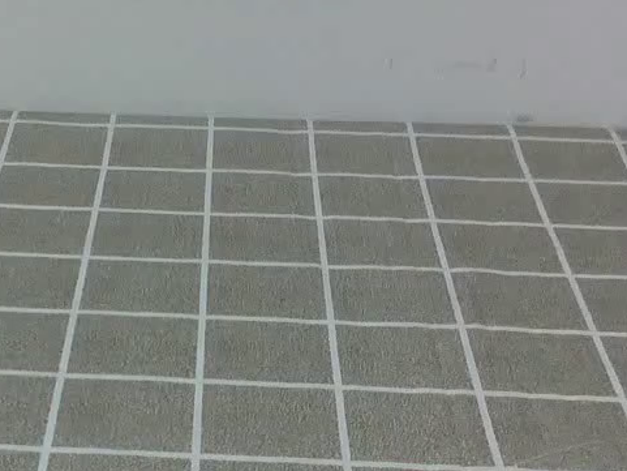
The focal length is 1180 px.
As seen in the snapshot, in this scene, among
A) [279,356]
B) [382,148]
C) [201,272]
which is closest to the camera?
[279,356]

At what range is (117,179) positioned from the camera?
1.680ft

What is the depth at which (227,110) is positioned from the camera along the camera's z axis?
57.5 centimetres

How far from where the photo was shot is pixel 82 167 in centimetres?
51.9

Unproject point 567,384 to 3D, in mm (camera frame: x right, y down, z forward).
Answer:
(85, 51, 411)

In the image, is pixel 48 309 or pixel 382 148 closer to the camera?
pixel 48 309

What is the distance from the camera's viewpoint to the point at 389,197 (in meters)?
0.516

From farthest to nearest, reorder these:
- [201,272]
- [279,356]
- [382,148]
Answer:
1. [382,148]
2. [201,272]
3. [279,356]

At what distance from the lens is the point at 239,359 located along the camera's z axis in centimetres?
40.7

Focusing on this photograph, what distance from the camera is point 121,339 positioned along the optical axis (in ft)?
1.346

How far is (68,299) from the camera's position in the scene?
429 millimetres

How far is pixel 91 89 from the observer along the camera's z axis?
0.563 m

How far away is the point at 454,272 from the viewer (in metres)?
0.469

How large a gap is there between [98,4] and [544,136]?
8.50 inches

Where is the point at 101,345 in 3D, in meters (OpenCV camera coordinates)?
(-0.074, 0.038, 0.406)

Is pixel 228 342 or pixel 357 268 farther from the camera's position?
pixel 357 268

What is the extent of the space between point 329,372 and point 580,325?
10.0 cm

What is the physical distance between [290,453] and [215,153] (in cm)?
20.8

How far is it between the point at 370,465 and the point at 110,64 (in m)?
0.269

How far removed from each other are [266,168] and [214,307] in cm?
11.4

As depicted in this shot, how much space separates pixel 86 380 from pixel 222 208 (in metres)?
0.130

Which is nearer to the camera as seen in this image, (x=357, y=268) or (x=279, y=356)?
(x=279, y=356)

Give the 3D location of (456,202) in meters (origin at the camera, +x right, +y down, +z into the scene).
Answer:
(0.060, -0.013, 0.519)
